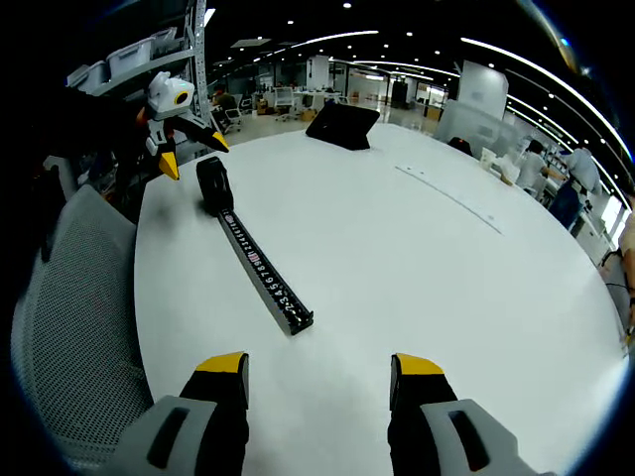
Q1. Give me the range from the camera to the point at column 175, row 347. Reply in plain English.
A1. The camera is separated from the point at column 175, row 347 by 16.3cm.

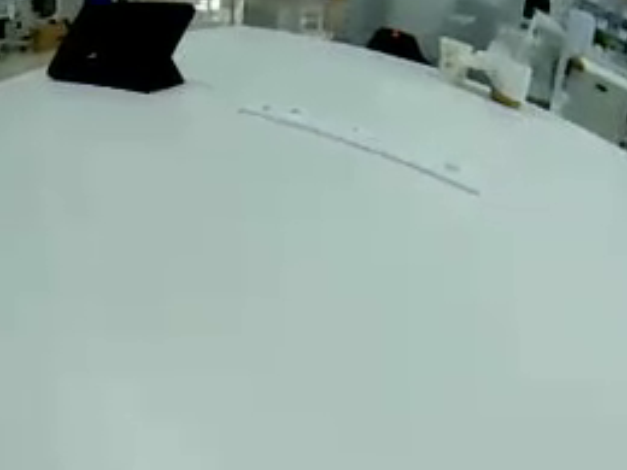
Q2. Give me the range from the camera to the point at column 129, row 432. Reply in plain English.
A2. The camera is separated from the point at column 129, row 432 by 20.9cm.

